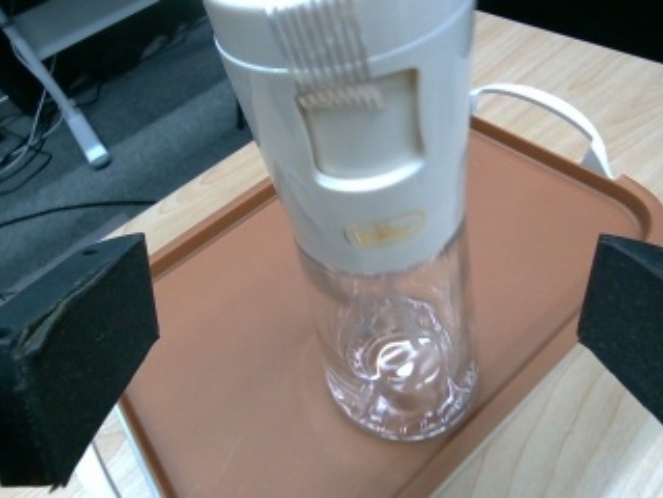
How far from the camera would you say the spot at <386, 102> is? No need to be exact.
7 centimetres
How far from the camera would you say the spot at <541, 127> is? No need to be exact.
39 centimetres
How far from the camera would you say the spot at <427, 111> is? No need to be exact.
8 centimetres
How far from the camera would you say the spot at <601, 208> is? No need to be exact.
22 centimetres
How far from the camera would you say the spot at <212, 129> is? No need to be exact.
158 centimetres
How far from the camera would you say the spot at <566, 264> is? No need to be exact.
21 centimetres
